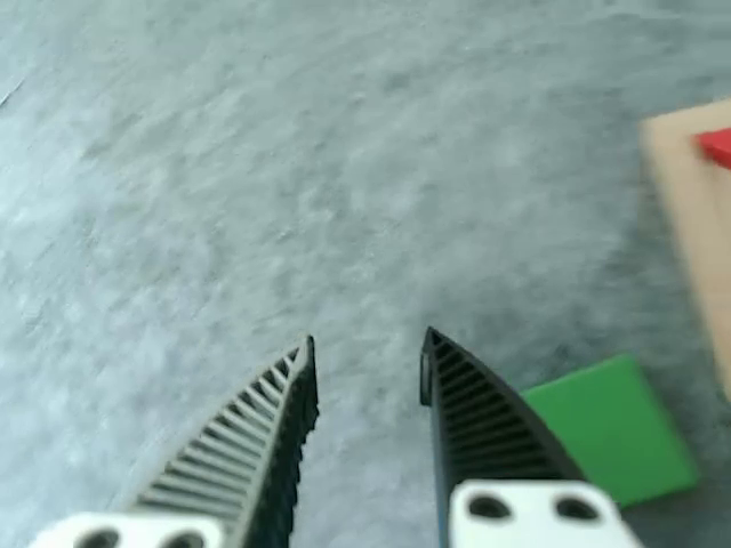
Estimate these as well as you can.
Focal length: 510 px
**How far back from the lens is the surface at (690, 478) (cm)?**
12.5

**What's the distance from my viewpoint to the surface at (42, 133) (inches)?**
9.7

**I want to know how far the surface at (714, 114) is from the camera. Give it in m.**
0.150

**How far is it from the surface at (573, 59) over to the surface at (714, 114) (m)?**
0.047

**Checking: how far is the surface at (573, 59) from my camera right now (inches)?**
6.8

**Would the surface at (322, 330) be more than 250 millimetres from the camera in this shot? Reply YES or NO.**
NO

